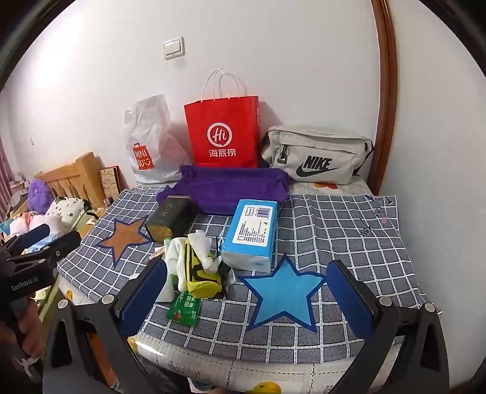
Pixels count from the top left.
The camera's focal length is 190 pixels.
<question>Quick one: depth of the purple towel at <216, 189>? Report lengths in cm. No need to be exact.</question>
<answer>around 59 centimeters</answer>
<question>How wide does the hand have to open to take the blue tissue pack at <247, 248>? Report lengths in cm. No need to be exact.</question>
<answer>around 9 centimeters</answer>
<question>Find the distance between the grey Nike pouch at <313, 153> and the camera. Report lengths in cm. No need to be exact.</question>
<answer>around 55 centimeters</answer>
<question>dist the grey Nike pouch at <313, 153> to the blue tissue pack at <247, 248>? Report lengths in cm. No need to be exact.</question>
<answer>around 38 centimeters</answer>
